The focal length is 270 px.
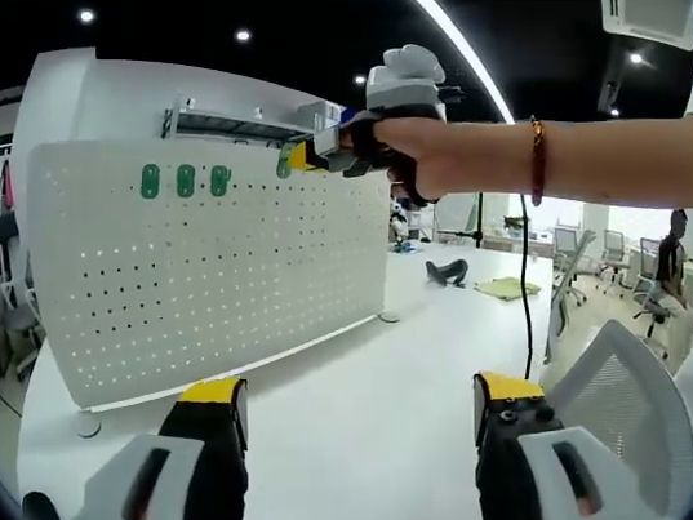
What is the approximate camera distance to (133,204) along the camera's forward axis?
263mm

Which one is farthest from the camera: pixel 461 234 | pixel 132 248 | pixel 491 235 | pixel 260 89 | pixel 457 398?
pixel 491 235

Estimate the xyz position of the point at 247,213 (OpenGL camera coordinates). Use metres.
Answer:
(-0.152, 0.070, -0.393)

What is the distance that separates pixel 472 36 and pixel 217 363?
348.3 cm

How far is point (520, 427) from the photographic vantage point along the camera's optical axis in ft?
0.200

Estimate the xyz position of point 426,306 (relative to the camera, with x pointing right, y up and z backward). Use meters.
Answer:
(0.233, -0.137, -0.769)

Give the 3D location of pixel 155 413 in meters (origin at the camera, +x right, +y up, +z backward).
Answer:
(-0.276, -0.222, -0.274)

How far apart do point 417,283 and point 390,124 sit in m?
0.855

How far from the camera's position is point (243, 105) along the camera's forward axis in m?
2.570

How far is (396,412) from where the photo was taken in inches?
13.52

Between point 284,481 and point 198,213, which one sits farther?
point 198,213

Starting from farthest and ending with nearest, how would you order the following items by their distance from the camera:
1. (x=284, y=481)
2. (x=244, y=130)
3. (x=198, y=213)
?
(x=244, y=130), (x=198, y=213), (x=284, y=481)

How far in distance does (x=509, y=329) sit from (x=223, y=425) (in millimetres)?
687

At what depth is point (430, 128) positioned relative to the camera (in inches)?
7.30

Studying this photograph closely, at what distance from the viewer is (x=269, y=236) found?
429 mm

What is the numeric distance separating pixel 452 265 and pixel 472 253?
2.616ft

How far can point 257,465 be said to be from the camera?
0.235 m

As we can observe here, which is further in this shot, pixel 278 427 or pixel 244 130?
pixel 244 130

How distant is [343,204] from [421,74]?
355 millimetres

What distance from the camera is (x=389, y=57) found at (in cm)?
20.1

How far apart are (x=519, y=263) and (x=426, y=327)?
3.591ft

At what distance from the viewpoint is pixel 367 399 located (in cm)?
37.4

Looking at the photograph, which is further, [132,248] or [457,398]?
[457,398]
